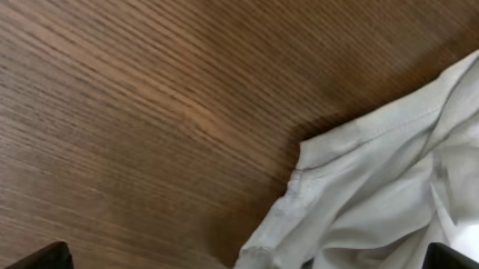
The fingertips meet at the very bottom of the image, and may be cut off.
Compute the lateral displacement of the white cloth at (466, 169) from the center of the fingertips. In cm, please. Format: JSON Positive means right.
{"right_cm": 10.0}
Depth estimate for the white cloth, please. In cm, please. Format: JSON
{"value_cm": 16.6}
